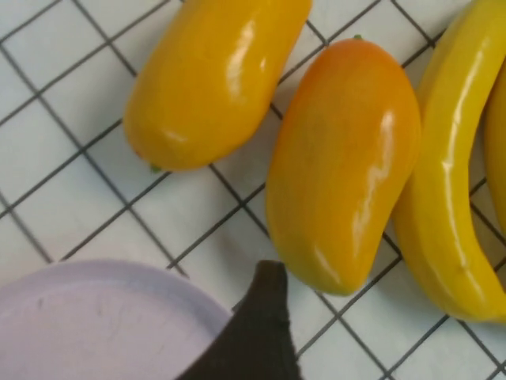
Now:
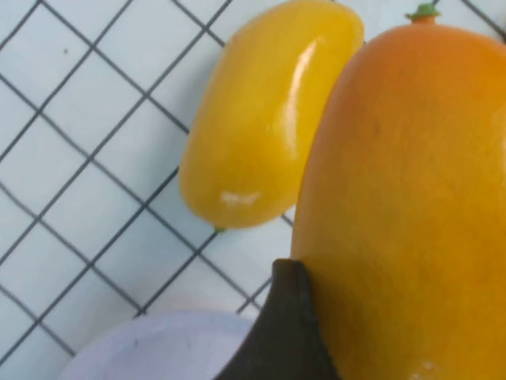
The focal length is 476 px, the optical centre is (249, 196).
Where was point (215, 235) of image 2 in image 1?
[149, 190]
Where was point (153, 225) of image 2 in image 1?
[87, 172]
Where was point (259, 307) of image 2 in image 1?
[182, 271]
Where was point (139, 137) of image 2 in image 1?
[92, 83]
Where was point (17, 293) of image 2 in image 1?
out of view
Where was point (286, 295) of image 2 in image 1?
on the gripper
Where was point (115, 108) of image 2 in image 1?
[73, 52]
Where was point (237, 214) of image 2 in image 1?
[180, 146]
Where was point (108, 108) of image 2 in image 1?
[67, 51]
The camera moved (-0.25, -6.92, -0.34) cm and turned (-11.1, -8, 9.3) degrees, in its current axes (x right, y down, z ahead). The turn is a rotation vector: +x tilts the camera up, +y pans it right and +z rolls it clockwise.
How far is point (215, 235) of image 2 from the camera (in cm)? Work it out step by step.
Same point in image 1: (149, 190)
Lens distortion: small
Without the rotation = (149, 190) rotated by (11.1, 8, -9.3) degrees = (208, 109)
Parallax in y = 109 - 235 = -126 px
Pixels from centre = 109 - 196 = -87 px
Depth = (focal length * move down - pixels from centre * move ahead) / parallax = (476 * (-6.92) - (-87) * (-0.34)) / (-126) = (-3293.92 - 29.58) / (-126) = -3323.5 / (-126) = 26.4 cm
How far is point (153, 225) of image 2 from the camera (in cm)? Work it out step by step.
Same point in image 1: (87, 172)
Lens distortion: small
Without the rotation = (87, 172) rotated by (11.1, 8, -9.3) degrees = (146, 102)
Parallax in y = 102 - 225 = -123 px
Pixels from centre = 102 - 196 = -94 px
Depth = (focal length * move down - pixels from centre * move ahead) / parallax = (476 * (-6.92) - (-94) * (-0.34)) / (-123) = (-3293.92 - 31.96) / (-123) = -3325.88 / (-123) = 27.0 cm
